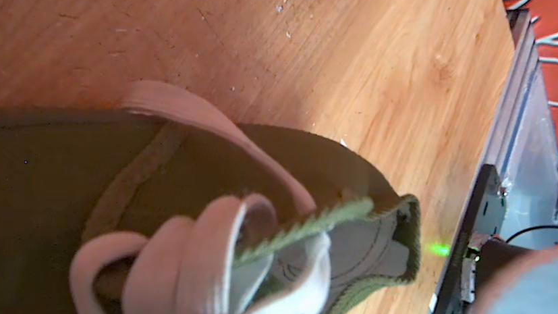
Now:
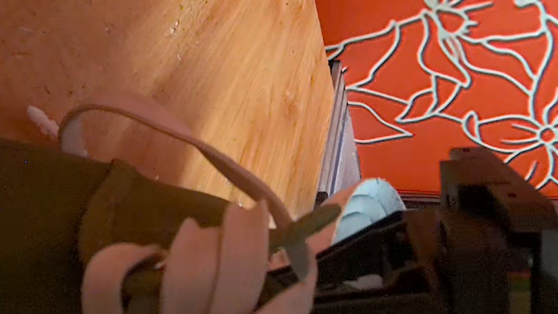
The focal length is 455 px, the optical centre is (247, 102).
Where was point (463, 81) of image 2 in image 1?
out of view
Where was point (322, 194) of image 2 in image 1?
[488, 167]
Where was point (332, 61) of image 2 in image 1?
[515, 11]
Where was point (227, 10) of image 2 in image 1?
out of view
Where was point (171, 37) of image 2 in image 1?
[278, 15]
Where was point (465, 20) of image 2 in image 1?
out of view
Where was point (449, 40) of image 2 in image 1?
out of view
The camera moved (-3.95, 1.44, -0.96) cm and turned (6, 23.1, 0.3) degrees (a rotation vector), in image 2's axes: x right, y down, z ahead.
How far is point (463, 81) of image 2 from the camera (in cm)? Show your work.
In image 1: out of view, so can't triangulate
Depth by eye ≈ 63.4 cm
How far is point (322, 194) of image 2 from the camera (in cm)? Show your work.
In image 1: (488, 167)
Lens distortion: small
Corrected for the turn = (488, 167) rotated by (-6, -23.1, -0.3) degrees = (288, 206)
Shift in x = 288 − 322 = -34 px
Pixels from centre = 288 − 247 = 41 px
Depth = (focal length × move right − pixels from centre × move ahead) / shift = (455 × (-3.95) − 41 × (-0.96)) / (-34) = (-1797.25 − (-39.36)) / (-34) = -1757.89 / (-34) = 51.7 cm
